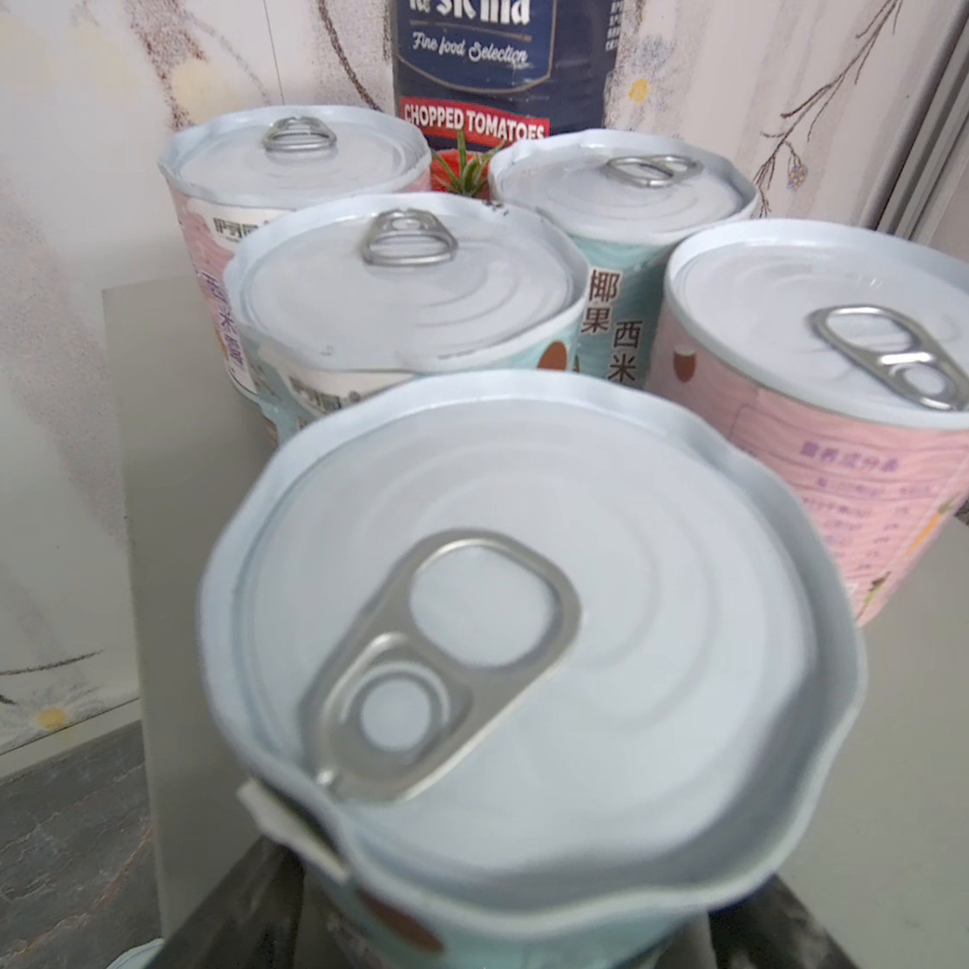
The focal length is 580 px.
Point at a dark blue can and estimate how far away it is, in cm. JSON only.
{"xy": [499, 74], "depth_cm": 17.4}
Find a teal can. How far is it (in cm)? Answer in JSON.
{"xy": [633, 190], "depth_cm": 16.0}
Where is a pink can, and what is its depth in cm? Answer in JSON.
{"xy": [848, 350], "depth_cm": 11.0}
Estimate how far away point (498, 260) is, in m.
0.130
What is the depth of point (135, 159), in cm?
31.0
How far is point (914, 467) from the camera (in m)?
0.102
